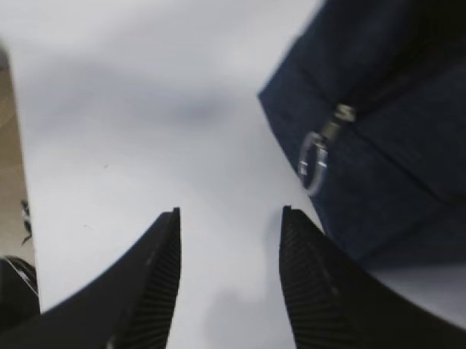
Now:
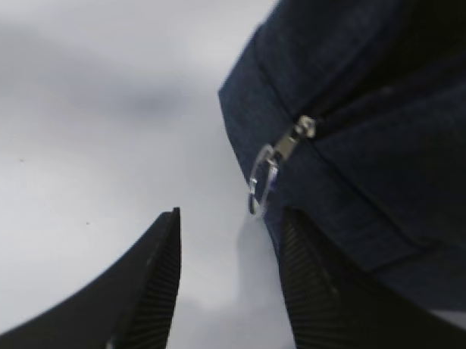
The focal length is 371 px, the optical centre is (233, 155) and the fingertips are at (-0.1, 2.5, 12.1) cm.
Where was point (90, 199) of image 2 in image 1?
[157, 193]
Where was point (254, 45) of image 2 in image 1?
[294, 54]
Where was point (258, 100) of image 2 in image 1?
[300, 97]
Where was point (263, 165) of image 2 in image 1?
[310, 148]
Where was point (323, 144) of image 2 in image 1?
[362, 126]
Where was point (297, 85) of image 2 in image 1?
[334, 81]
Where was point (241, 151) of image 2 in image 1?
[286, 140]
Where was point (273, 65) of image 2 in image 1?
[313, 68]
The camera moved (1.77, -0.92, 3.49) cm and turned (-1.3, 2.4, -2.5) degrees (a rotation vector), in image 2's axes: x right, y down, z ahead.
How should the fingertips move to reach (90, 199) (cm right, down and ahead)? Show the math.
Match in image 1: (157, 193)
Lens distortion: small
Corrected for the turn = (157, 193) rotated by (1.3, -2.4, 2.5) degrees = (139, 181)
Shift in x = 139 - 90 = 49 px
Pixels from centre = 139 - 233 = -94 px
Depth = (focal length * move right - pixels from centre * move ahead) / shift = (371 * 1.77 - (-94) * 3.49) / 49 = (656.67 - (-328.06)) / 49 = 984.73 / 49 = 20.1 cm
Right of the camera = (x - centre x) * depth / focal length = (90 - 233) * 20.1 / 371 = -7.7 cm
Down from the camera = (y - centre y) * depth / focal length = (199 - 155) * 20.1 / 371 = 2.4 cm
Offset = (right, down, depth) - fingertips = (-7.7, 2.4, 20.1) - (-0.1, 2.5, 12.1) = (-7.6, -0.1, 8.0) cm
Between the fingers? no
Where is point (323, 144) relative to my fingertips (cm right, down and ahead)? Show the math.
Match in image 1: (362, 126)
Lens distortion: small
Corrected for the turn = (362, 126) rotated by (1.3, -2.4, 2.5) degrees = (346, 123)
Shift in x = 346 - 323 = 23 px
Pixels from centre = 346 - 233 = 113 px
Depth = (focal length * move right - pixels from centre * move ahead) / shift = (371 * 1.77 - 113 * 3.49) / 23 = (656.67 - 394.37) / 23 = 262.3 / 23 = 11.4 cm
Right of the camera = (x - centre x) * depth / focal length = (323 - 233) * 11.4 / 371 = 2.8 cm
Down from the camera = (y - centre y) * depth / focal length = (144 - 155) * 11.4 / 371 = -0.3 cm
Offset = (right, down, depth) - fingertips = (2.8, -0.3, 11.4) - (-0.1, 2.5, 12.1) = (2.9, -2.8, -0.7) cm
Between the fingers? no
